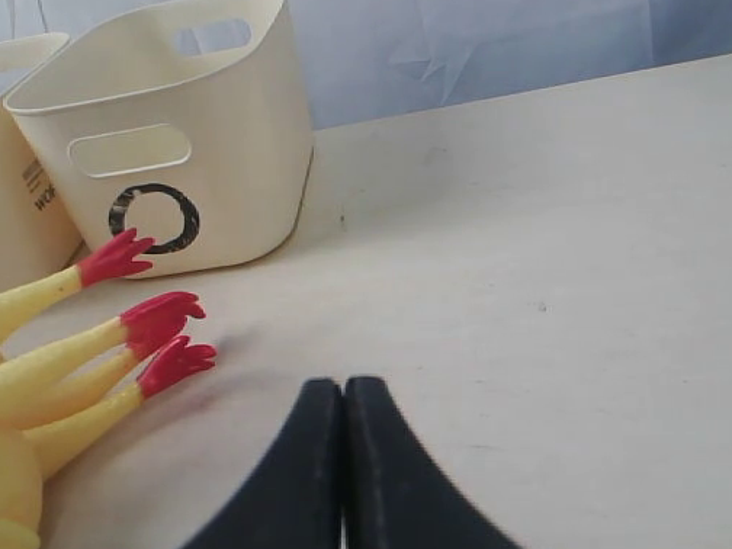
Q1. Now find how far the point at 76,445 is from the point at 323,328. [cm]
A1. 14.8 cm.

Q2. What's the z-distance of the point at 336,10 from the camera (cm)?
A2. 75.2 cm.

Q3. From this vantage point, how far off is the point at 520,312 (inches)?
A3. 16.0 in.

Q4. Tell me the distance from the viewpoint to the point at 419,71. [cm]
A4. 78.6 cm.

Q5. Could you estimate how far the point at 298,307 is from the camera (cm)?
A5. 45.5 cm.

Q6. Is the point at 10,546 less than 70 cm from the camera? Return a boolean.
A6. True

